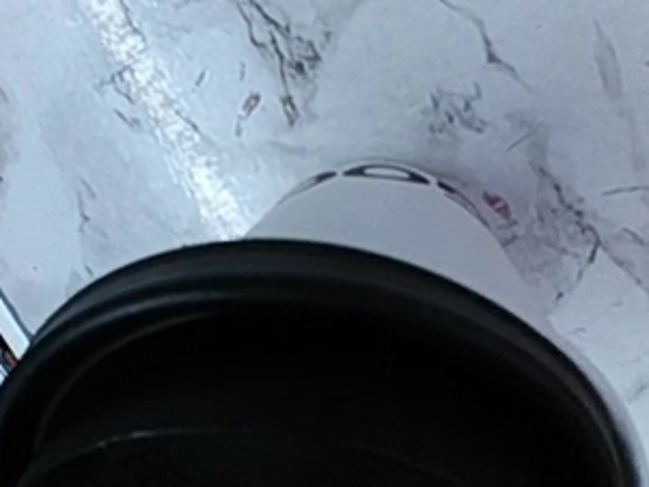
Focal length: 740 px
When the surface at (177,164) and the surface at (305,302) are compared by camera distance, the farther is the surface at (177,164).
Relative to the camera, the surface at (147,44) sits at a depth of 18.8 cm.
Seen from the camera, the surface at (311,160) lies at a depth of 19.4 cm.
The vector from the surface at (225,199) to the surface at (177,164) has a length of 1.6 cm.
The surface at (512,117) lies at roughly 18.4 cm from the camera.
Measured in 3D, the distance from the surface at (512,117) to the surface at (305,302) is 12.7 cm.
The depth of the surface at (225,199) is 20.0 cm.
